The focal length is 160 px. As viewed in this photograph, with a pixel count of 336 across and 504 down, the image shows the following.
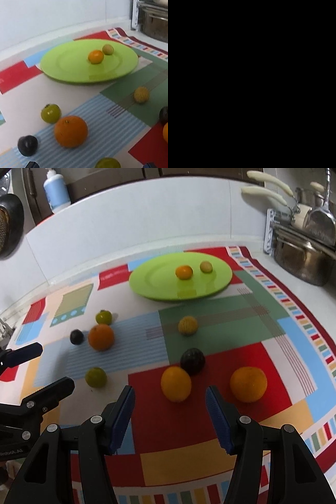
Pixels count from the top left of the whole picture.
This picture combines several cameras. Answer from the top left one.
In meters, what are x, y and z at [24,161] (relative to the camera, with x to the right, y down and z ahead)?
(-0.078, 0.094, 0.173)

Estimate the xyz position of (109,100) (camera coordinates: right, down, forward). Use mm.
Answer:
(42, 27, 256)

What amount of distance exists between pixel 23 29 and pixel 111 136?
331 millimetres

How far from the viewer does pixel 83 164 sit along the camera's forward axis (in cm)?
16.6

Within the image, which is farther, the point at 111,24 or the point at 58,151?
the point at 111,24

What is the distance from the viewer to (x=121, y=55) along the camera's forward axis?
1.224ft

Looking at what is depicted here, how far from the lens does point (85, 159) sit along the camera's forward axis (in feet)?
0.564

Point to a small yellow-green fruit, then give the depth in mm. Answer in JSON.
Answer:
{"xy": [108, 49], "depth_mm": 379}

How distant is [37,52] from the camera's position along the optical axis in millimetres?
402

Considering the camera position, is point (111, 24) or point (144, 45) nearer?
point (144, 45)

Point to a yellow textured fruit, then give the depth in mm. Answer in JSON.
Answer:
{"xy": [141, 94], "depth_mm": 235}

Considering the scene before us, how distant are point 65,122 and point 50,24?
1.055 ft

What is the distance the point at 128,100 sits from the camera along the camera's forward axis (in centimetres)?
25.4

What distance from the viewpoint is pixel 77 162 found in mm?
169

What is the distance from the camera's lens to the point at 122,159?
0.168m

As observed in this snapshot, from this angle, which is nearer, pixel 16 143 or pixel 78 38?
pixel 16 143

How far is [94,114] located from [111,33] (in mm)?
361

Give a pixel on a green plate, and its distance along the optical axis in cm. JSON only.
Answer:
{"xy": [67, 68], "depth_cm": 34.1}

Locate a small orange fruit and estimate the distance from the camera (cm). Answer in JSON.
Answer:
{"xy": [95, 56], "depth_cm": 34.0}

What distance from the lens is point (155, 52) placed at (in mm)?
423

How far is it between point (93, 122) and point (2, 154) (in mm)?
140
